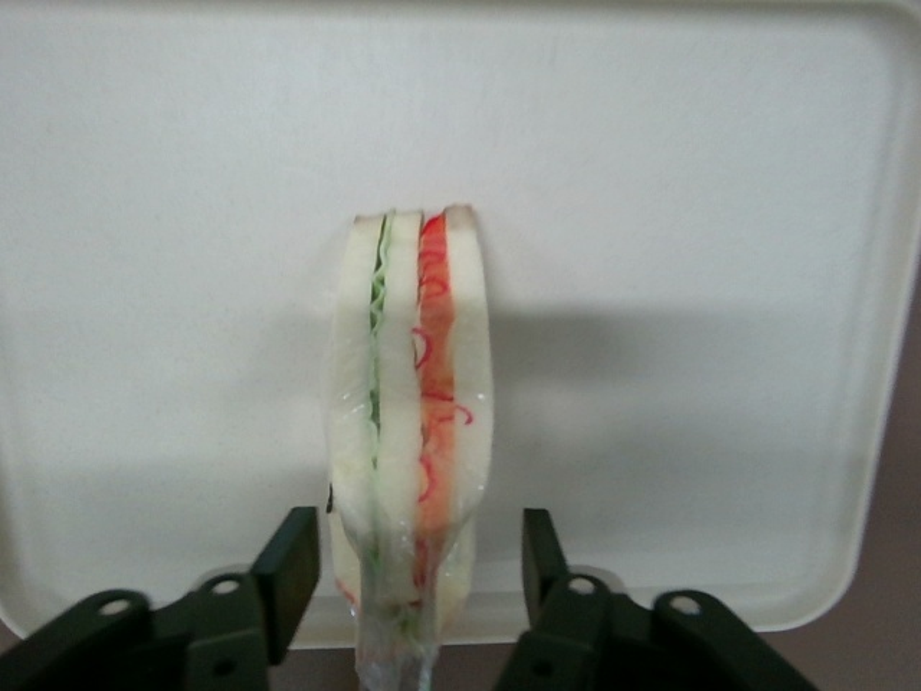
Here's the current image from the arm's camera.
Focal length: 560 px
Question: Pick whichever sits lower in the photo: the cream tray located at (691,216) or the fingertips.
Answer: the fingertips

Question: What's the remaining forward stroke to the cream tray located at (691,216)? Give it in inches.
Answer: 2.9

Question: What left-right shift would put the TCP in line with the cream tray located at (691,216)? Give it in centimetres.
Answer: right: 10.2

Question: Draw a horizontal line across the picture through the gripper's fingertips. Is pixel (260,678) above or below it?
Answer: below

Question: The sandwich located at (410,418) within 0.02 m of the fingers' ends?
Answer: no

